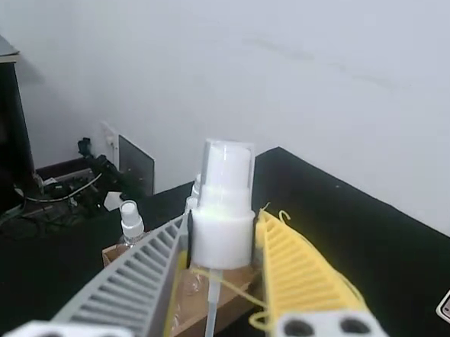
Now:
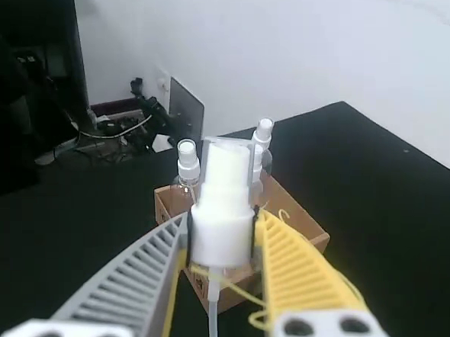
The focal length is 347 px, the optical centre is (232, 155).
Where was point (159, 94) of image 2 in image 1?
[107, 152]
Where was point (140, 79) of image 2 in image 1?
[88, 139]
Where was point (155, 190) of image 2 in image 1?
[103, 251]
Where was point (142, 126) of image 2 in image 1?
[92, 185]
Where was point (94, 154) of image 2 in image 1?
[41, 219]
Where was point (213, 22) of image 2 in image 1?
[156, 81]
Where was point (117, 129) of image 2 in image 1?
[65, 190]
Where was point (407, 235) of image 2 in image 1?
[343, 263]
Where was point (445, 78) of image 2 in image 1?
[358, 121]
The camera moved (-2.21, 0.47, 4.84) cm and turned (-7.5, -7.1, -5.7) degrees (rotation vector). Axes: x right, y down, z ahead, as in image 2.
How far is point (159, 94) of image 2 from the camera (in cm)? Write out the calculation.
Same point in image 1: (107, 152)
Lens distortion: small
Corrected for the turn = (107, 152) rotated by (7.5, 7.1, 5.7) degrees = (156, 97)
Shift in x = 156 - 159 = -3 px, too small to triangulate
Depth by eye ~ 185.8 cm
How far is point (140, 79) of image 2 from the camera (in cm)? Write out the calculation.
Same point in image 1: (88, 139)
Lens distortion: small
Corrected for the turn = (88, 139) rotated by (7.5, 7.1, 5.7) degrees = (139, 83)
Shift in y = 83 - 79 = 4 px, too small to triangulate
Depth by eye ~ 206.1 cm
